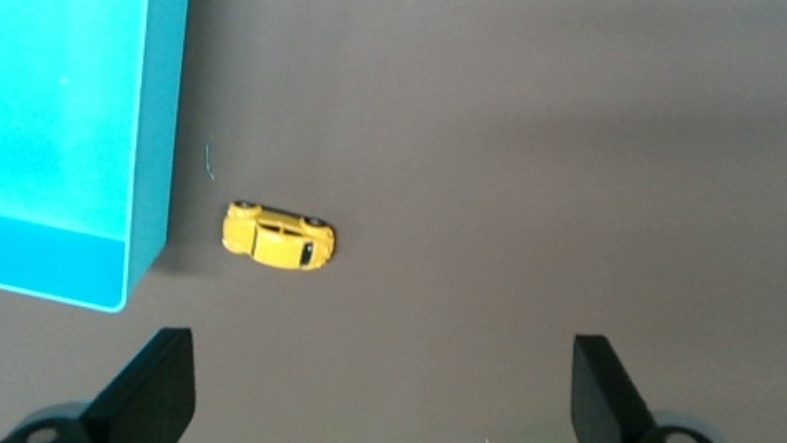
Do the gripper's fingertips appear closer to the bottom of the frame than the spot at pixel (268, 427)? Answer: Nope.
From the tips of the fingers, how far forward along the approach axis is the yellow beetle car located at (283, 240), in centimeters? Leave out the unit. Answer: 42.4
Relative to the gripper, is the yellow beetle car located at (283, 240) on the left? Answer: Yep.
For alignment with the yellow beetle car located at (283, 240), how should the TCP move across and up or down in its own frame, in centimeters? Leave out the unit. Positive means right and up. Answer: -12.0, -8.0
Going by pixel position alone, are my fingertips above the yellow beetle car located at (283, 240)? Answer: Nope.
